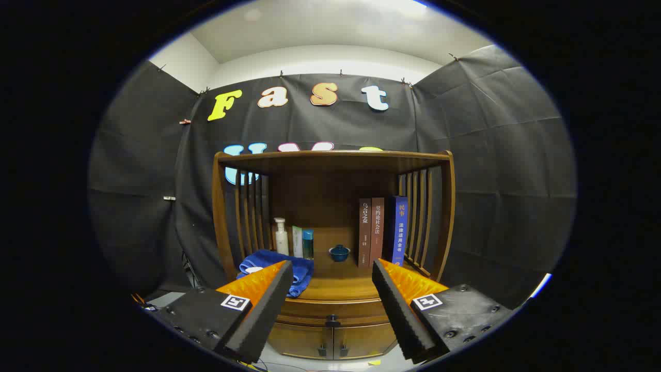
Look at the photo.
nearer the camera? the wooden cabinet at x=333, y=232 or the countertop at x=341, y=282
The countertop.
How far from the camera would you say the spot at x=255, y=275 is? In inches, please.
4.1 in.
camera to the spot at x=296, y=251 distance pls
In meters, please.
0.565 m.
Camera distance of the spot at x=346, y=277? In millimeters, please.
438 mm.
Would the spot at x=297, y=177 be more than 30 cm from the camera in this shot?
Yes.
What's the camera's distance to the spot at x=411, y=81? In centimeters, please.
132.2 cm.
